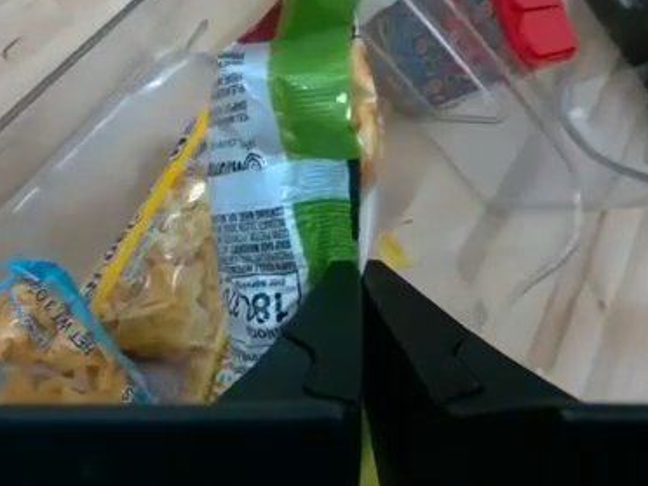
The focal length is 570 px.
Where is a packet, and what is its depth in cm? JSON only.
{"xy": [295, 129], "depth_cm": 10.8}
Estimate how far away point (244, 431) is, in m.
0.034
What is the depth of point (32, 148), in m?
0.215
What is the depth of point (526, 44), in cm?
25.3
